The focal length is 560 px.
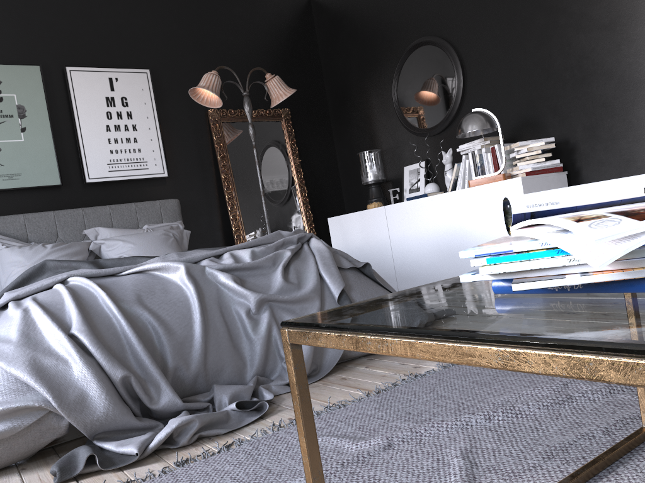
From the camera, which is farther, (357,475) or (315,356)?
(315,356)

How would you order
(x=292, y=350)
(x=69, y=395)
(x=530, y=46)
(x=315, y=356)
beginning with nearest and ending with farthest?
1. (x=292, y=350)
2. (x=69, y=395)
3. (x=315, y=356)
4. (x=530, y=46)

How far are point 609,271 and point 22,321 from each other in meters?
2.36

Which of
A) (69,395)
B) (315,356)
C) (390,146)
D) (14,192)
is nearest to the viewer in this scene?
(69,395)

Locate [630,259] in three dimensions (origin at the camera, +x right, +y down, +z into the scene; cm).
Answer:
(34, 1, 62)

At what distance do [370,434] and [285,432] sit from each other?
0.35m

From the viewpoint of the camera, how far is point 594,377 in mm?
481

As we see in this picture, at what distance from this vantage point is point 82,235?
486 cm

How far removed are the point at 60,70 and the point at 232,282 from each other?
11.3 ft

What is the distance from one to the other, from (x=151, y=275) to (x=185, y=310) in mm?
318

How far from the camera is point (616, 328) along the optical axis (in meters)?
0.51

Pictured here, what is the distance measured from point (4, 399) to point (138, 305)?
0.64 metres

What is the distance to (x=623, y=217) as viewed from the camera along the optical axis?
603 millimetres

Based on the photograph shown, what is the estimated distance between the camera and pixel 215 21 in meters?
5.91

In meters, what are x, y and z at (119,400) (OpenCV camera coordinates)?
(-0.80, 0.58, 2.21)

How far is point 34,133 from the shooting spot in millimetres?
4822

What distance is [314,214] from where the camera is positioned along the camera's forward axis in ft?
21.1

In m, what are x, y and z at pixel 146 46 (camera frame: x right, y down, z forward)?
(-1.73, -2.02, 5.48)

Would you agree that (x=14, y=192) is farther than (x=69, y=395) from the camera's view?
Yes

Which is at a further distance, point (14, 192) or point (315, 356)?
point (14, 192)

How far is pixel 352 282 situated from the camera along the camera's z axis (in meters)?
3.16

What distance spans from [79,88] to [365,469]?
4.65 metres

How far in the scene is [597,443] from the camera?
5.05ft
